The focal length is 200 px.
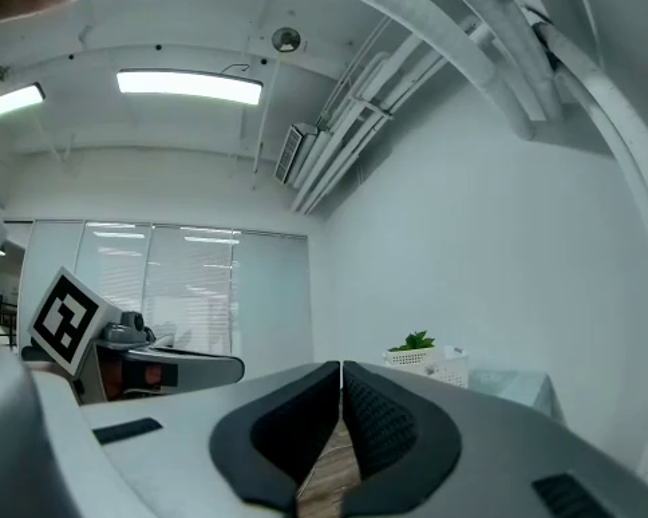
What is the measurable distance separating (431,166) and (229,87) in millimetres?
1718

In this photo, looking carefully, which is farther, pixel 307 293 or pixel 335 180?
pixel 307 293

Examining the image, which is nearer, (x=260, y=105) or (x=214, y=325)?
(x=260, y=105)

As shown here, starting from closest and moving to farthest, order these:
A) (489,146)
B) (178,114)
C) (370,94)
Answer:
(489,146) → (370,94) → (178,114)

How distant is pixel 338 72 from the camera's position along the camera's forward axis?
1.49m

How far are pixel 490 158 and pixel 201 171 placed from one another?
3.40 m

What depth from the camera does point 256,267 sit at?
8.791 feet

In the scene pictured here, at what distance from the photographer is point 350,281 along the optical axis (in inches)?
94.86

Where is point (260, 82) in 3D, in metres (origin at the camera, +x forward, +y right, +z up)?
(1.263, -0.522, 1.379)

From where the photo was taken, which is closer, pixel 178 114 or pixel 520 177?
pixel 520 177

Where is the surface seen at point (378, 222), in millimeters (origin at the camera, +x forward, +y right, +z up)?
(1963, 542, 364)

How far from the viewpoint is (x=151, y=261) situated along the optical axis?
2.20m

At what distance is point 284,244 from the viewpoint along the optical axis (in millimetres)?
2910

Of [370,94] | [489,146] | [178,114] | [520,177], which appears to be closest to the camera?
[520,177]

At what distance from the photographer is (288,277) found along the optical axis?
110.71 inches

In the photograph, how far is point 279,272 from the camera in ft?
9.12

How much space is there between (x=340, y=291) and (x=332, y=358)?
0.98m

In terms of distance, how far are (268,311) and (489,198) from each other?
2.59 meters

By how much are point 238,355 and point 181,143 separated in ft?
9.87

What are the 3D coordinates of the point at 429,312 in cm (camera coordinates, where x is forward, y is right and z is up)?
(134.6, 76.7, -39.7)

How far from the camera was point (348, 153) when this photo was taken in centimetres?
192.6

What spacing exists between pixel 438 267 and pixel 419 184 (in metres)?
0.69

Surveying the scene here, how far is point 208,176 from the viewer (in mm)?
2687
